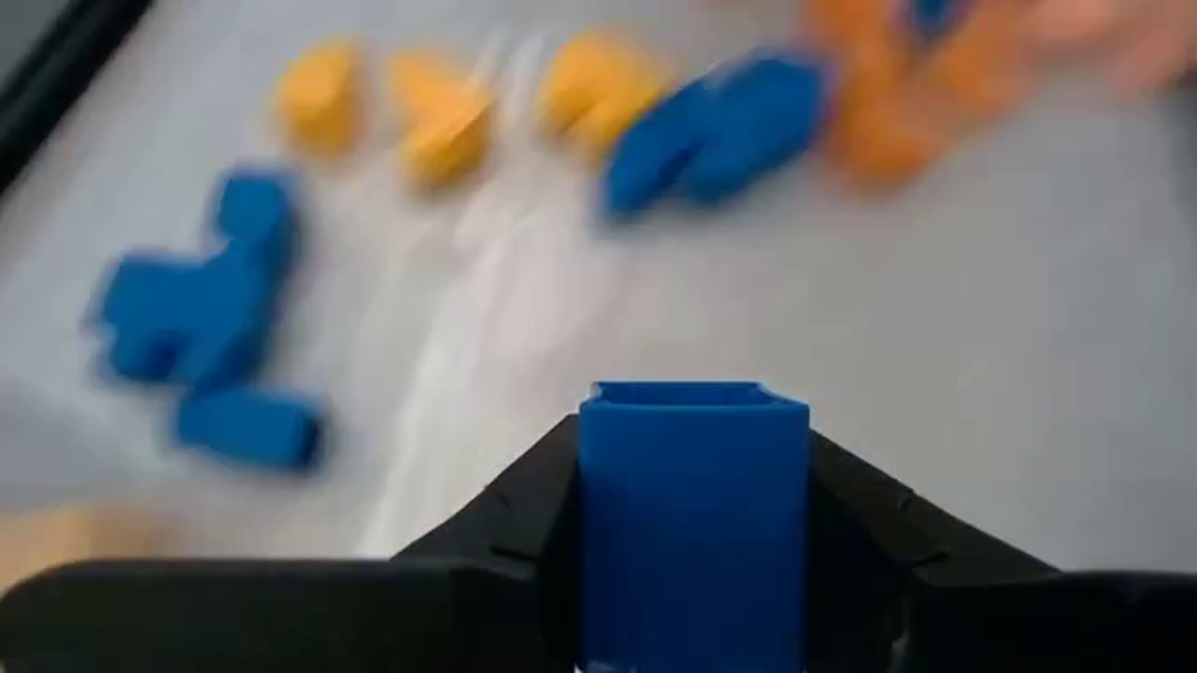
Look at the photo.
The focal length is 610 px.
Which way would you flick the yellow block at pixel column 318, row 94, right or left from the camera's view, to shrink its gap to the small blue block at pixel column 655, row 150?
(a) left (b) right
b
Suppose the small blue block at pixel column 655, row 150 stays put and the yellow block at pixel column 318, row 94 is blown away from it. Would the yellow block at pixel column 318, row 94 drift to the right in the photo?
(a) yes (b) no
b
